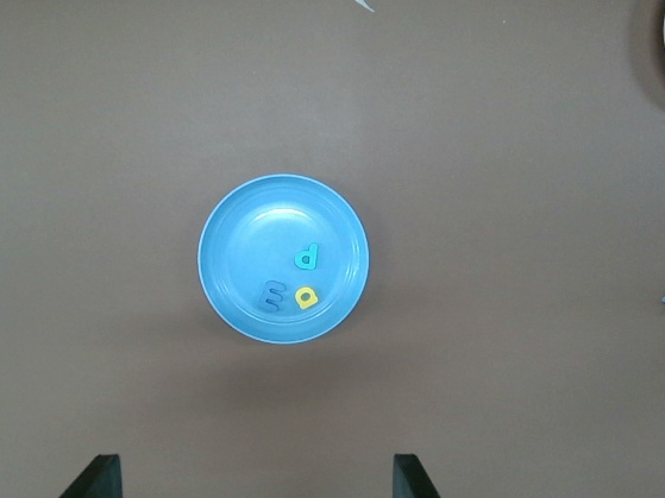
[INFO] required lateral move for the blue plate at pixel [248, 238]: Left
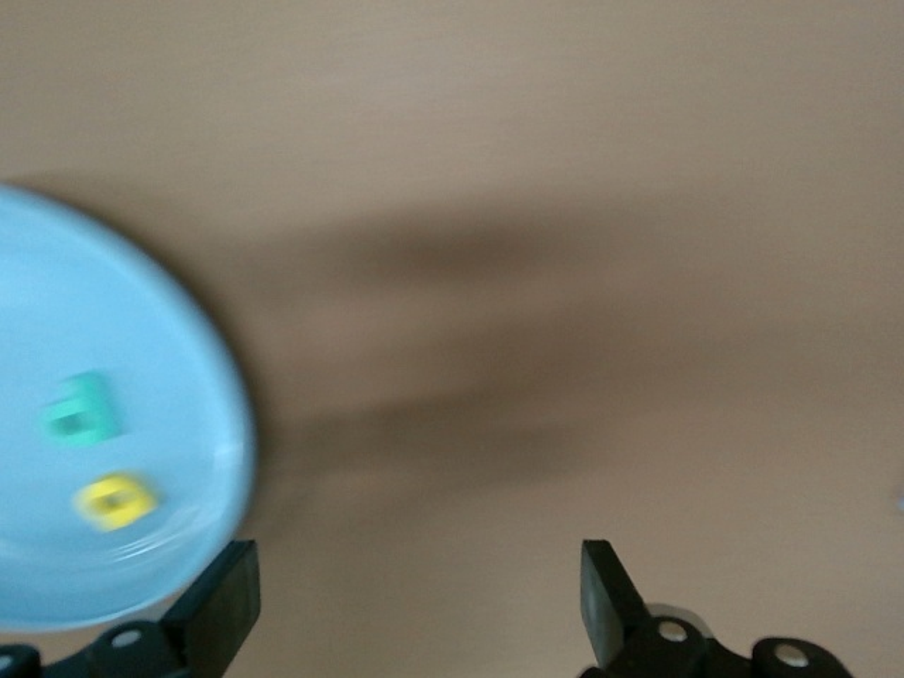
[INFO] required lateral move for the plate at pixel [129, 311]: Left
